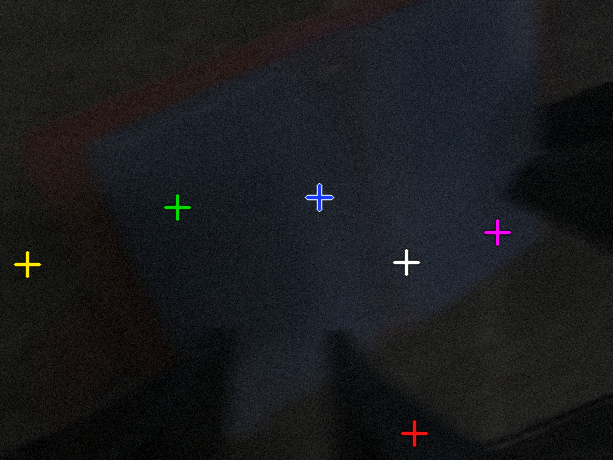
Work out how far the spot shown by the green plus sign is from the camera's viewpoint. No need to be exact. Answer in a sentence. The photo places the spot shown by the green plus sign at a depth of 0.14 m.
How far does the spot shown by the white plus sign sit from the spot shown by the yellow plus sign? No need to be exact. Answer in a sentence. The direct distance between the spot shown by the yellow plus sign and the spot shown by the white plus sign works out to 0.11 m.
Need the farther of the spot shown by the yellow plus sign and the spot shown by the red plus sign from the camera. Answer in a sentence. Comparing how far the spot shown by the yellow plus sign and the spot shown by the red plus sign are from the camera, the farther is the spot shown by the yellow plus sign.
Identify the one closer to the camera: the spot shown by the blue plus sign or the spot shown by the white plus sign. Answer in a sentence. Looking at the spot shown by the blue plus sign and the spot shown by the white plus sign, the camera sits closer to the spot shown by the blue plus sign.
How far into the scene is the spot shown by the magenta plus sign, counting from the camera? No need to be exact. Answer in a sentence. In this image, the depth of the spot shown by the magenta plus sign is roughly 0.20 m.
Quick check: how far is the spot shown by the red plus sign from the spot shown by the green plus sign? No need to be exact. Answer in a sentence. The real-world distance between the spot shown by the red plus sign and the spot shown by the green plus sign is approximately 0.08 m.
